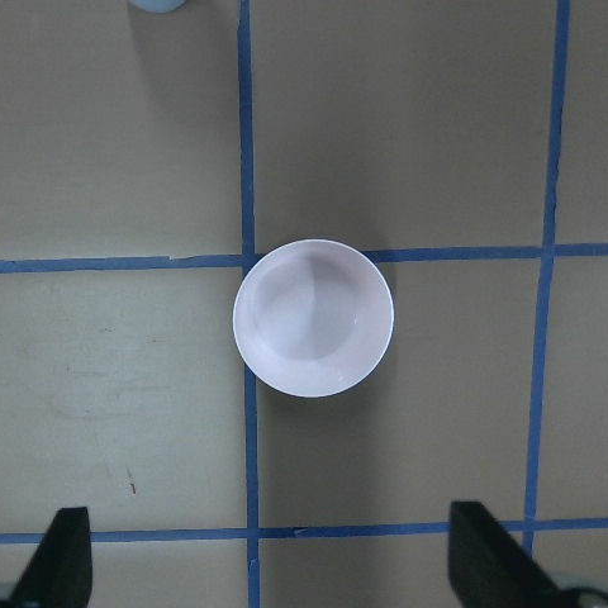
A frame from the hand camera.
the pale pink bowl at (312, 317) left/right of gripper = right
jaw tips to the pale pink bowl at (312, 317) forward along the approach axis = 0.321 meters
